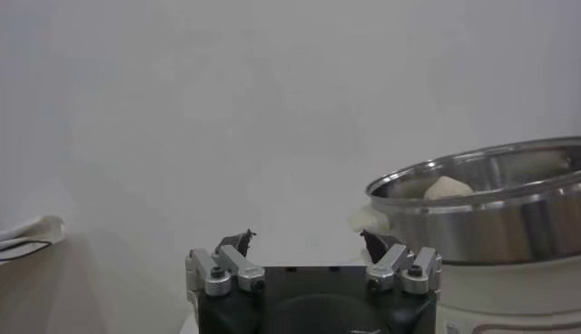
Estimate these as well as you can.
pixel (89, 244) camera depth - 636 millimetres
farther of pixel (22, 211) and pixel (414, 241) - pixel (22, 211)
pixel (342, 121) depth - 698 millimetres
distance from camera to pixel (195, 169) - 659 millimetres
